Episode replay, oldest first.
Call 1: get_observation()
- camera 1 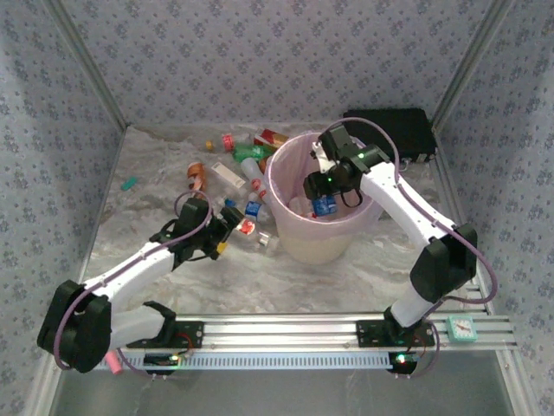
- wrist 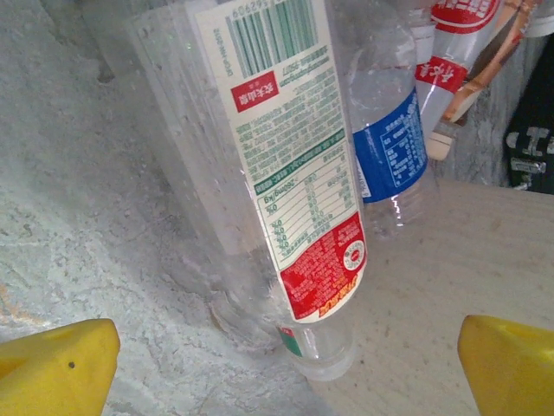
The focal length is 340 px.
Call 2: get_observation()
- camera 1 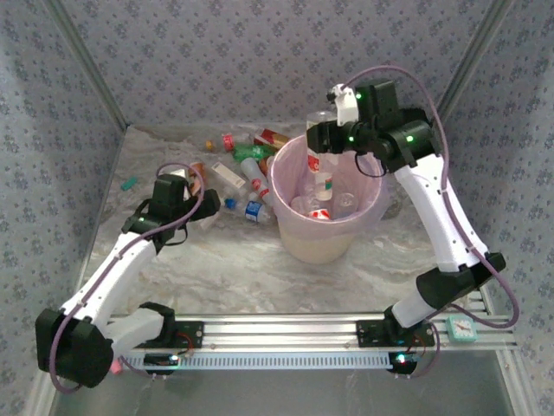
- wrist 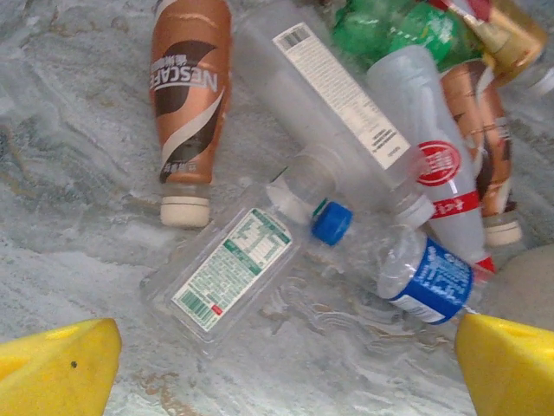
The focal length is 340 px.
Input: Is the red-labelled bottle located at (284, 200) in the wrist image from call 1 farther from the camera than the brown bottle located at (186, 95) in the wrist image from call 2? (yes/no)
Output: no
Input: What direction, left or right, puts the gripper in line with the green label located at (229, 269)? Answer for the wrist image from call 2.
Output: left
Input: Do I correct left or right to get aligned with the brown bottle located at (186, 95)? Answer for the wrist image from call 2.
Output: left
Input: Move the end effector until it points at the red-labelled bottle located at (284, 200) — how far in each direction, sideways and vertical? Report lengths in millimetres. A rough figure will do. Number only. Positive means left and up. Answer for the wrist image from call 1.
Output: 0, 29
